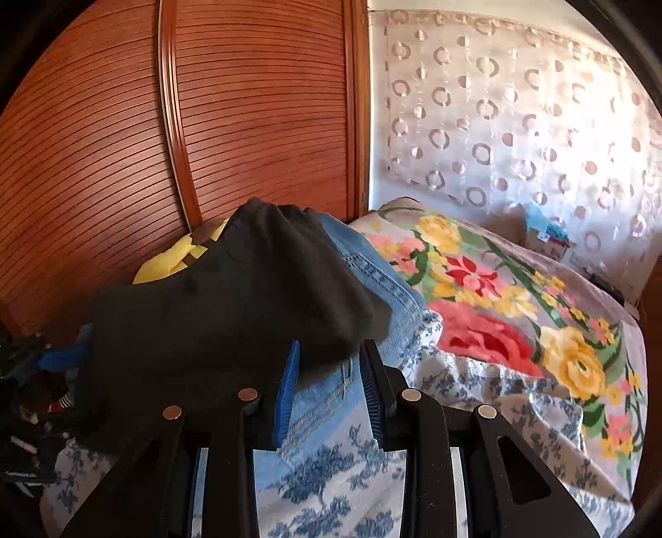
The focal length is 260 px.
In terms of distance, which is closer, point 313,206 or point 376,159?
point 313,206

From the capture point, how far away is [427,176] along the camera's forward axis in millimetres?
1716

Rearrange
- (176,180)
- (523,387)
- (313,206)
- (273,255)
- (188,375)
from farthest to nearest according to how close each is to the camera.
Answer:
1. (313,206)
2. (176,180)
3. (523,387)
4. (273,255)
5. (188,375)

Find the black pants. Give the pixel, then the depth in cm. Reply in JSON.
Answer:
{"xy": [232, 306], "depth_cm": 13.6}

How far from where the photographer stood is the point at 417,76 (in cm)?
129.0

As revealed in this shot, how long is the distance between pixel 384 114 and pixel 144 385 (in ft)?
6.943

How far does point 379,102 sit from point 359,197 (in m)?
1.098

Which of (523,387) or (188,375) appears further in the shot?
(523,387)

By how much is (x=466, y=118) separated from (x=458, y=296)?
1.350m

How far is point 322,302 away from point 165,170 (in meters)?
0.677

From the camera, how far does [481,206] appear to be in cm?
152.2

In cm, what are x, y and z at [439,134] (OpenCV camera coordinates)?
(75.7, -102.9, 146.3)

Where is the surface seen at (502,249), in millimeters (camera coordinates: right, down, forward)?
(709, -133, 882)

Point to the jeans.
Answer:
[372,282]

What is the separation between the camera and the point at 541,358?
0.492 m

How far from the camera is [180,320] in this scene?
127 millimetres

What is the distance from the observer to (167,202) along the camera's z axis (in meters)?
0.589

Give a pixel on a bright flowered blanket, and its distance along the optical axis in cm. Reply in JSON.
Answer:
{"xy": [488, 289], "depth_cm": 72.2}

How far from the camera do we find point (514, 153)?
3.820ft

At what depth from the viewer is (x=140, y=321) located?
12.4 cm
